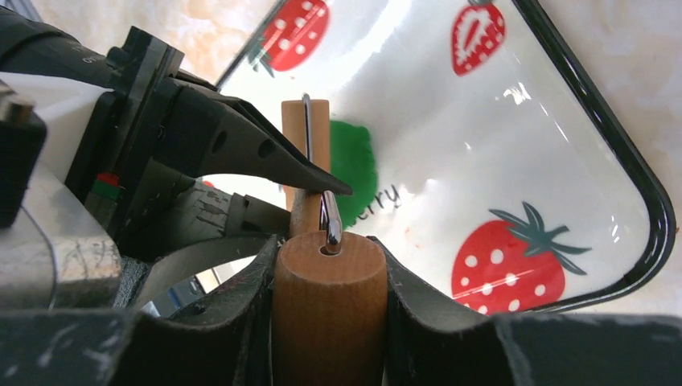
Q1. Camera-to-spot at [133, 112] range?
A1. 0.094 meters.

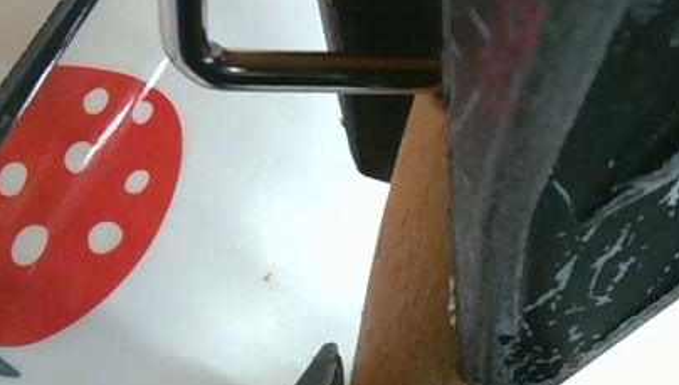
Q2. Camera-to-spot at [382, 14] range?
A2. 0.087 meters.

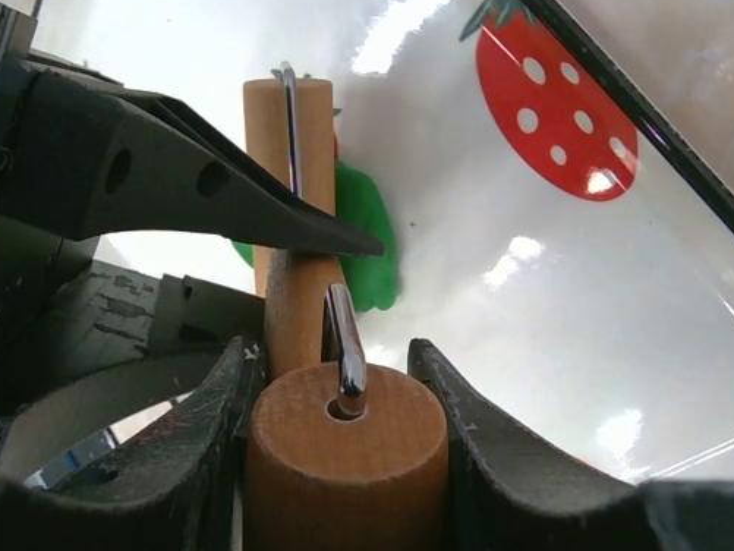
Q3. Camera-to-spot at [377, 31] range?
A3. 0.224 meters.

